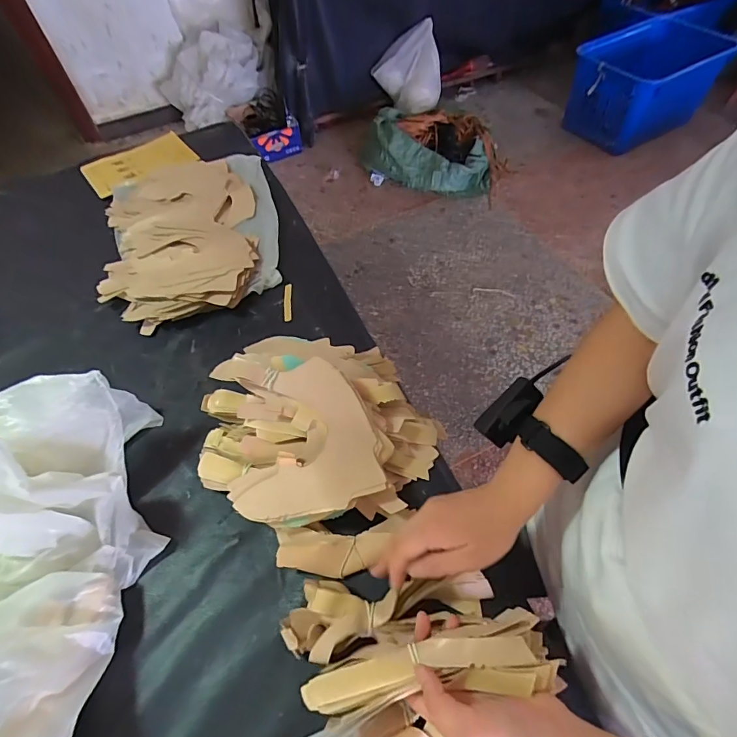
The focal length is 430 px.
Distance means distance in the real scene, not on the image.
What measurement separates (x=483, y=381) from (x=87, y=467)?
3.905 ft

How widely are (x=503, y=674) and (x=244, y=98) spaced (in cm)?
266.8

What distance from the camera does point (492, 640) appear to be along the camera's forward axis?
13.18 inches

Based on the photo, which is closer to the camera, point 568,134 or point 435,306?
point 435,306

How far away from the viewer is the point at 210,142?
3.055ft

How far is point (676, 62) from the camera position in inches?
69.14

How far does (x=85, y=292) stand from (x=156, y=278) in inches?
5.50

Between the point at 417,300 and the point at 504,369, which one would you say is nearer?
the point at 504,369

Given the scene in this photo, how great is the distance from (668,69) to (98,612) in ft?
8.099

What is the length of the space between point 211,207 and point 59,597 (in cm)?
63.2

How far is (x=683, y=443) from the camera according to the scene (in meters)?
0.211

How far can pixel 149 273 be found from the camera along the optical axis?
2.207 ft

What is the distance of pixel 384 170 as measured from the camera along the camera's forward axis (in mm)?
2029

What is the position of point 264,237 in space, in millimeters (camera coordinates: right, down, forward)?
(-179, -226, 737)

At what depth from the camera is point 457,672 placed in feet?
1.084

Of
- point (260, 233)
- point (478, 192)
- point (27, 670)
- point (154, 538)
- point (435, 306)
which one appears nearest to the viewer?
point (27, 670)

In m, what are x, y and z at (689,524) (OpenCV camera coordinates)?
(0.160, 0.078, 0.214)

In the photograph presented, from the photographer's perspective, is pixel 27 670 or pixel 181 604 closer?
pixel 27 670

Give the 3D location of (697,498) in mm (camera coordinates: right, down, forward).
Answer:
(158, 62, 206)

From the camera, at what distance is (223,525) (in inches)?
18.96

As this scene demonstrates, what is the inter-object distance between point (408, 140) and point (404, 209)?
11.61 inches

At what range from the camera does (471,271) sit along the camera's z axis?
171.3 cm

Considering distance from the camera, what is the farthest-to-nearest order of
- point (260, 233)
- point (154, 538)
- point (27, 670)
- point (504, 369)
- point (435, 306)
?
point (435, 306)
point (504, 369)
point (260, 233)
point (154, 538)
point (27, 670)
